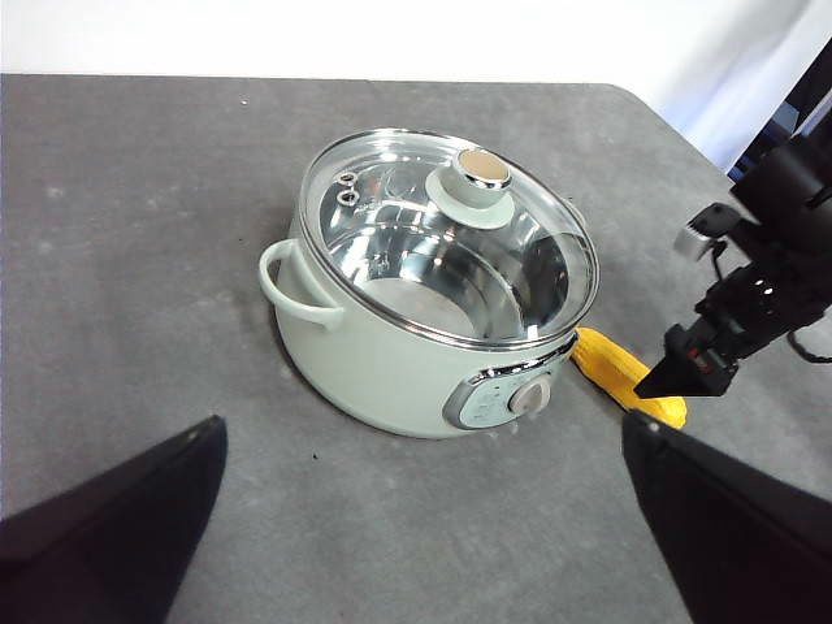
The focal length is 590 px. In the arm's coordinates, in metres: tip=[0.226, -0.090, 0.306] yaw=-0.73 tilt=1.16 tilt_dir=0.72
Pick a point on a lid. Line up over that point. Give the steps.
Lid: pixel (475, 272)
Spot straight below the gripper: below the picture
Offset right in the picture ~ 0.116 m
Offset up in the picture ~ 0.355 m
Picture right, in the arm's axes = (cos(yaw), sin(yaw)) = (cos(-0.73), sin(-0.73)) = (0.745, -0.667)
Picture up, in the arm's axes = (-sin(yaw), cos(yaw)) = (0.667, 0.745)
Move = offset right * picture right + offset up * picture up = 0.116 * (0.745, -0.667) + 0.355 * (0.667, 0.745) = (0.323, 0.187) m
New position = tip + move = (0.226, -0.090) + (0.323, 0.187) = (0.549, 0.097) m
Length of the move = sqrt(0.323**2 + 0.187**2) = 0.373 m
Lined up already (within 0.02 m)? 0.373 >= 0.02, so no
